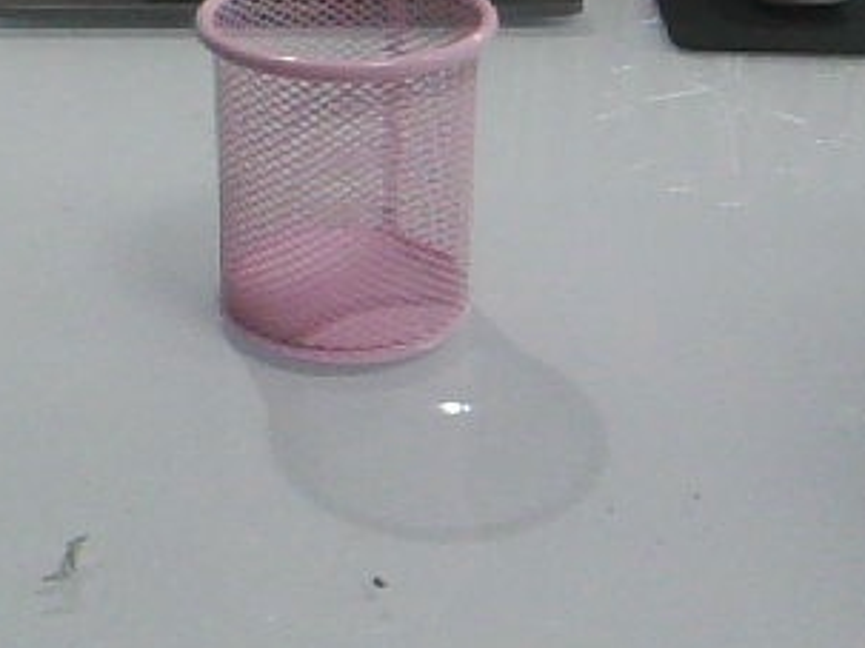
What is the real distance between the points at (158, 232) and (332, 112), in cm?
14.2
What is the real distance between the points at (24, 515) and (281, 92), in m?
0.131
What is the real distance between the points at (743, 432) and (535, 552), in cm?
8.1
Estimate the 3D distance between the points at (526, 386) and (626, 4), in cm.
36.8
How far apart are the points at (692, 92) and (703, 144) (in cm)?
5.6
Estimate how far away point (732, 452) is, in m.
0.387
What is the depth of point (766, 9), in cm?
69.4
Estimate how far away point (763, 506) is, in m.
0.365
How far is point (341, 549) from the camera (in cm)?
35.3
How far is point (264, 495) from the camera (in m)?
0.372
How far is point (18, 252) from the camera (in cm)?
49.4
